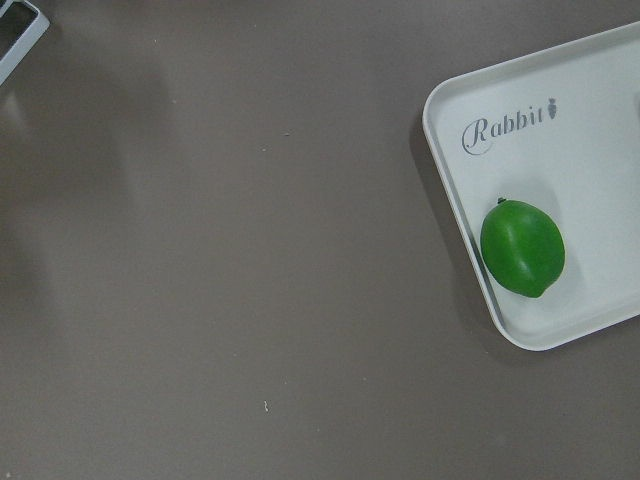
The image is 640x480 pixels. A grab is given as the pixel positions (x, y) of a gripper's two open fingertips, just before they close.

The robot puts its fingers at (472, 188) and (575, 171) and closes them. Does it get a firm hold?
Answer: No

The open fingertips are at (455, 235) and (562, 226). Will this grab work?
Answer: Yes

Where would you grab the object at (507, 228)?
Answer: [[488, 299], [545, 207]]

